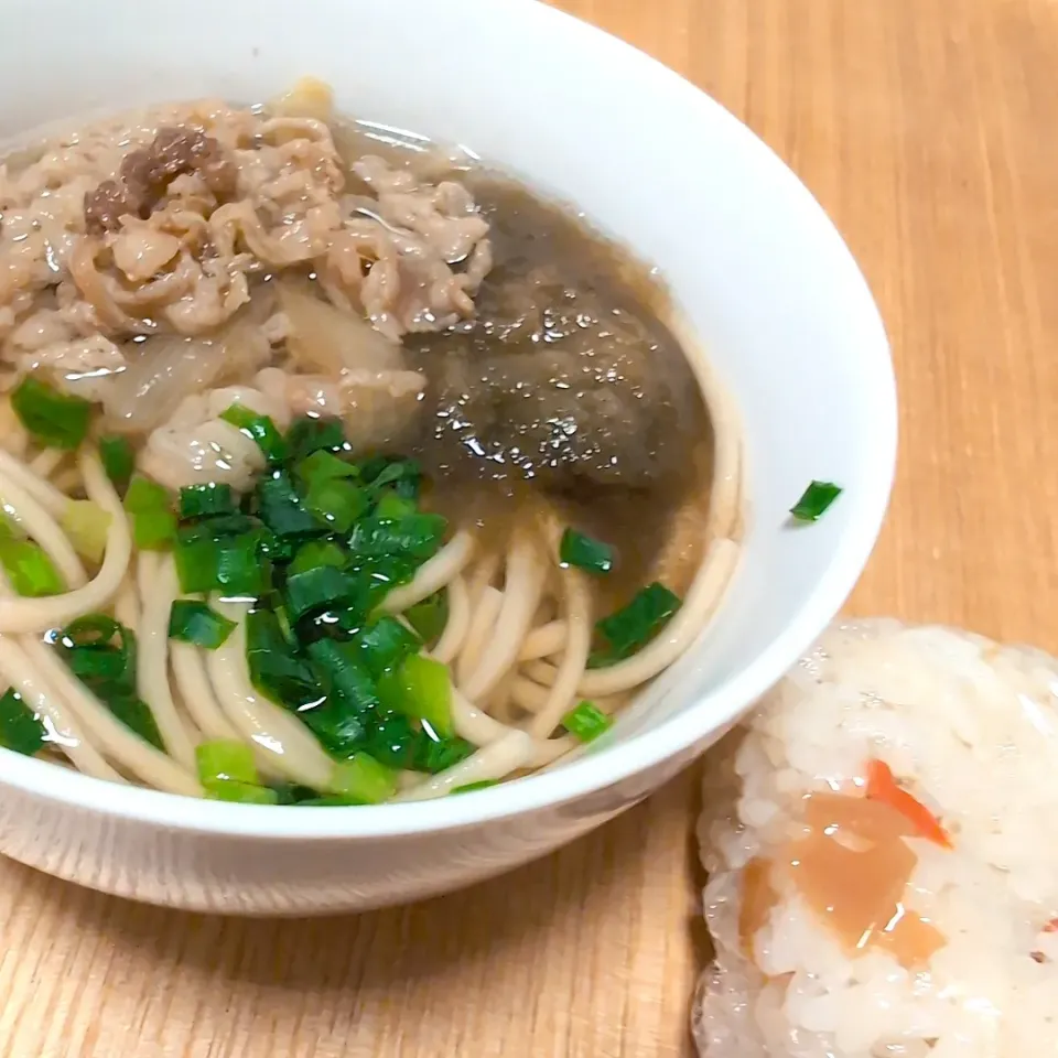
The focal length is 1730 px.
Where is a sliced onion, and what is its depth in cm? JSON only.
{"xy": [177, 371], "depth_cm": 28.5}
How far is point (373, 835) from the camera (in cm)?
20.6
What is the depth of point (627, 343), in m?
0.296
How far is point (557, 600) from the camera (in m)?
0.283
